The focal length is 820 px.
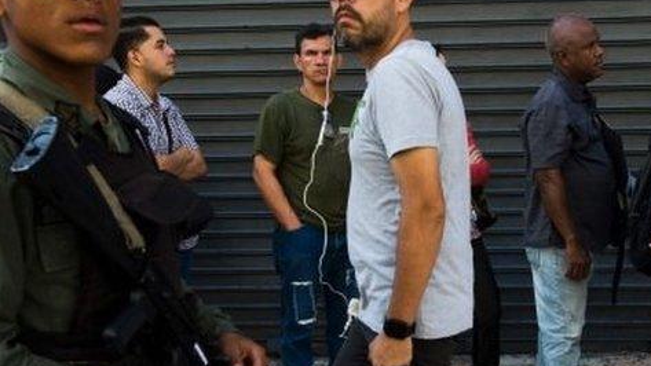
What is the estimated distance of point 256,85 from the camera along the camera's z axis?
5.52 metres

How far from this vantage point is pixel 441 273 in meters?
2.38

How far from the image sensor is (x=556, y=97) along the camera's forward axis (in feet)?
12.1

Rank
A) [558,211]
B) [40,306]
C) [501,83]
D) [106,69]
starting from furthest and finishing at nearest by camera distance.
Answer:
[501,83]
[106,69]
[558,211]
[40,306]

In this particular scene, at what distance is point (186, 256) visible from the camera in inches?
173

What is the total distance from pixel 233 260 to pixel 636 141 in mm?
2765

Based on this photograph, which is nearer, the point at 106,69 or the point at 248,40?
the point at 106,69

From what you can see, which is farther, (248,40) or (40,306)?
(248,40)

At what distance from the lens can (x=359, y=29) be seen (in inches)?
94.5

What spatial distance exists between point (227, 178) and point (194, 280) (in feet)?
2.42

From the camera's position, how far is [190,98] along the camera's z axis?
561cm

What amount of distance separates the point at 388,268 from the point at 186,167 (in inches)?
82.5

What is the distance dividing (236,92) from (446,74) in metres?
3.28

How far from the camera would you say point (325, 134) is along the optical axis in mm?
4059

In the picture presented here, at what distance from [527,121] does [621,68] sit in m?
1.61

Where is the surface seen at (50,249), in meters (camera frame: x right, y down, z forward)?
(-0.47, 0.12, 1.47)

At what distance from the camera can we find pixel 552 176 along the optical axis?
364 cm

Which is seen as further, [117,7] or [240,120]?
[240,120]

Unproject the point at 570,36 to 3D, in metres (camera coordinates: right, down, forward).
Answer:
(1.11, -0.66, 3.66)

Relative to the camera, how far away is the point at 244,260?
5.61 m

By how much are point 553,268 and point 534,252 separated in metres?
0.14

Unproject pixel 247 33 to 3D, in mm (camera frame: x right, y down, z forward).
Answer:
(-496, -965, 5496)

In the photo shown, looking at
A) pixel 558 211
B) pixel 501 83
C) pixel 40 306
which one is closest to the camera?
pixel 40 306
